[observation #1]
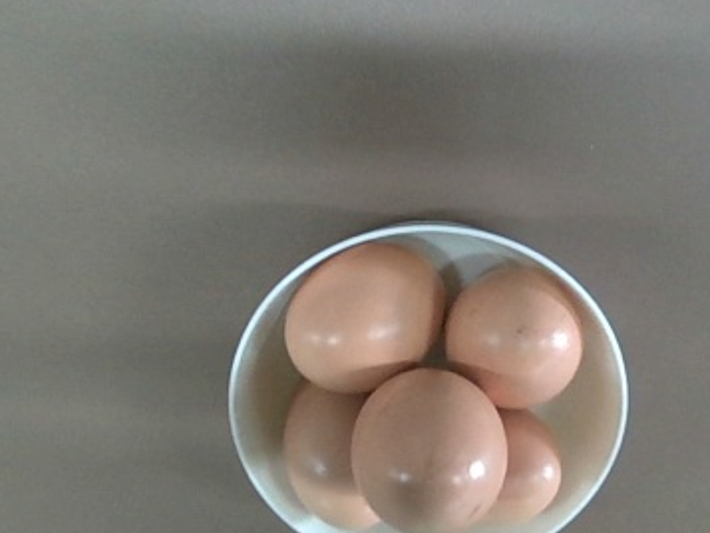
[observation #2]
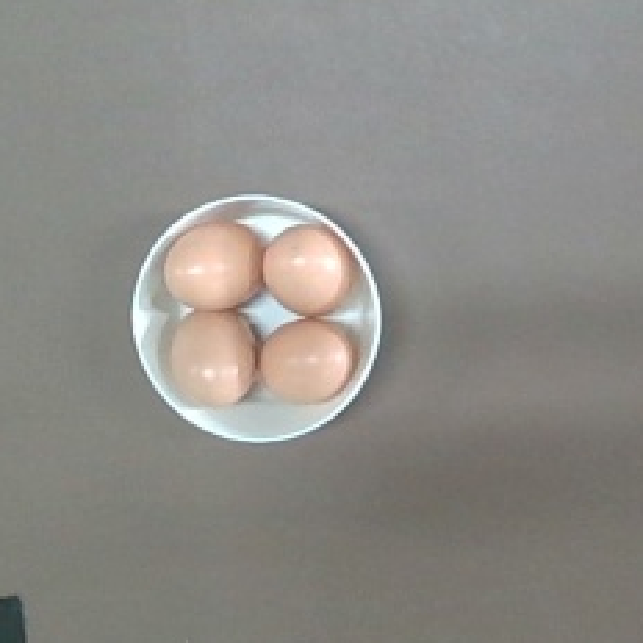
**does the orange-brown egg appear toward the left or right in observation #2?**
left

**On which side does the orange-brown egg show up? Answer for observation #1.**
right

